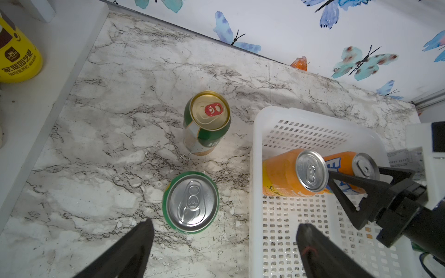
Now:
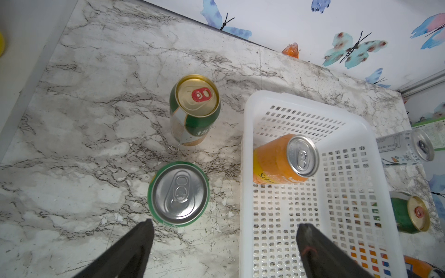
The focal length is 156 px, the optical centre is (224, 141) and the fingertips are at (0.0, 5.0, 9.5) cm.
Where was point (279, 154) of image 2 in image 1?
[288, 168]
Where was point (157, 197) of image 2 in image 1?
[171, 205]
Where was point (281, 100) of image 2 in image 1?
[289, 115]
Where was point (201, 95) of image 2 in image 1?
[214, 110]
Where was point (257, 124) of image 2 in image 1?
[266, 137]
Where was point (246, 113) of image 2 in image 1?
[255, 127]
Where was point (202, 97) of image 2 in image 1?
[214, 112]
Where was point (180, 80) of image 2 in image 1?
[194, 96]
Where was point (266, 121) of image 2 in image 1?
[274, 134]
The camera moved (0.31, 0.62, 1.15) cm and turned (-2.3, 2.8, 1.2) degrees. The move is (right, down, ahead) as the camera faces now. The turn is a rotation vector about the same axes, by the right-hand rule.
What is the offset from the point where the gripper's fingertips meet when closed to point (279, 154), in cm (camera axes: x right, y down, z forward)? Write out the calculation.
In image 1: (288, 168)
Lens distortion: small
With the camera's turn undone = (288, 168) rotated by (2.3, -2.8, -1.2) degrees = (279, 160)
Disparity in y = 160 - 154 = 6 px, too small to triangulate
Estimated depth ≈ 20.6 cm
Right of the camera = (x - centre x) * depth / focal length = (279 - 224) * 20.6 / 156 = 7.3 cm
Down from the camera = (y - centre y) * depth / focal length = (154 - 141) * 20.6 / 156 = 1.7 cm
From the fingertips = (right, down, depth) - fingertips = (7.3, 1.7, 20.6) - (0.0, 5.0, 9.5) = (7.3, -3.3, 11.1) cm
Would closing now pinch that exact spot? no
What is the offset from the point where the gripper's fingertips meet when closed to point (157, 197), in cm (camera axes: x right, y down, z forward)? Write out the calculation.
In image 1: (171, 205)
Lens distortion: small
With the camera's turn undone = (171, 205) rotated by (2.3, -2.8, -1.2) degrees = (165, 200)
Disparity in x = 165 - 157 = 8 px, too small to triangulate
Estimated depth ≈ 14.9 cm
Right of the camera ≈ -6.4 cm
Down from the camera ≈ 5.0 cm
From the fingertips = (right, down, depth) - fingertips = (-6.4, 5.0, 14.9) - (0.0, 5.0, 9.5) = (-6.4, 0.0, 5.4) cm
Would closing now pinch that exact spot? no
